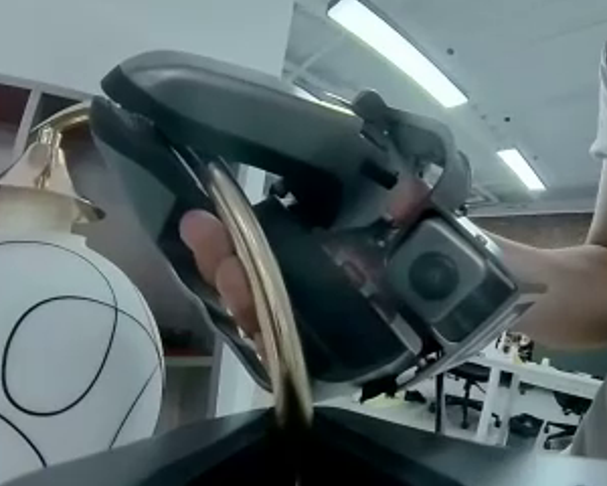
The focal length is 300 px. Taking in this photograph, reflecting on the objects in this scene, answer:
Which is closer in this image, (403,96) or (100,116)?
(100,116)

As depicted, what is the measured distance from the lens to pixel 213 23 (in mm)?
528

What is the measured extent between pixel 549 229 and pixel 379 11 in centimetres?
524.7

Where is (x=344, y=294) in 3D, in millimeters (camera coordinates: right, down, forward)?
(17, 21, 125)

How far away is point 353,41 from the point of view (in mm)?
2374

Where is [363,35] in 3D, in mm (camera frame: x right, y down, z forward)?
(389, -1312, 1738)

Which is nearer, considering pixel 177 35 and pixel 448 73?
pixel 177 35

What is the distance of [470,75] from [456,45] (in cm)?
46.9

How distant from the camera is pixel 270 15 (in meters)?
0.611

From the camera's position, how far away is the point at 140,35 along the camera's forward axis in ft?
1.452

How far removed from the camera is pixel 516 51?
2113mm

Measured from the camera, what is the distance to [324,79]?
9.860ft

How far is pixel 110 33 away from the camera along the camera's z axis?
411 millimetres

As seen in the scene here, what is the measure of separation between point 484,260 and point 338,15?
201.1cm

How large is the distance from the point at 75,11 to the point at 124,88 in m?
0.575

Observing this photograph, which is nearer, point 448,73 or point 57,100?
point 57,100

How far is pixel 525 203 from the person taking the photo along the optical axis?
4829 mm
